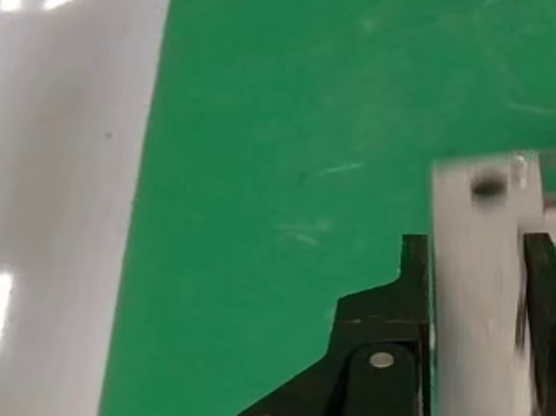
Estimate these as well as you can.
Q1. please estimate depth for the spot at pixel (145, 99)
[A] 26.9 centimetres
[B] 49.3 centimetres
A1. [B] 49.3 centimetres

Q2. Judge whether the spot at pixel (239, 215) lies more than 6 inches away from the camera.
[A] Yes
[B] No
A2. [A] Yes

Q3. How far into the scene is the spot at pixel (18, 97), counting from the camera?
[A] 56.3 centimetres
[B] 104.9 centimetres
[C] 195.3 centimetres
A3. [A] 56.3 centimetres

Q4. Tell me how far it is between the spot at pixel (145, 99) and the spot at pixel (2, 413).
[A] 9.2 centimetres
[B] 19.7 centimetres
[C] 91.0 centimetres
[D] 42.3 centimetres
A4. [B] 19.7 centimetres

